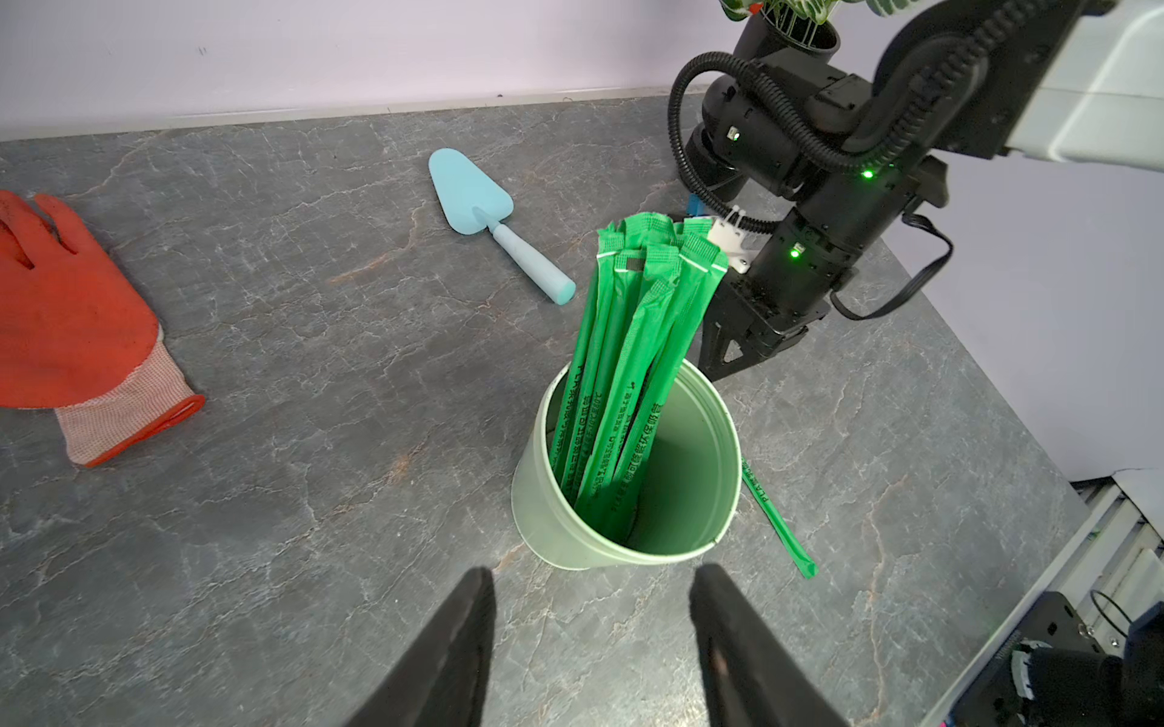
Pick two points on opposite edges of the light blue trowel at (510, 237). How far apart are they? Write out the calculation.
Actual size ≈ 19.5 cm
Opposite edges: (428, 165), (573, 292)
Size in the image = √((573 − 428)² + (292 − 165)²) = 193 px
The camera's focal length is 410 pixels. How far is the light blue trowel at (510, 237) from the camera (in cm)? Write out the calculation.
Depth = focal length × actual size / size in the image = 410 × 19.5 / 193 = 41.4 cm
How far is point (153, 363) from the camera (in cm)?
29.7
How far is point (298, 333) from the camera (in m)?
0.334
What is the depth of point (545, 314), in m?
0.402
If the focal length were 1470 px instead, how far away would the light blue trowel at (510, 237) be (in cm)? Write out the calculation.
Depth = focal length × actual size / size in the image = 1470 × 19.5 / 193 = 148.5 cm
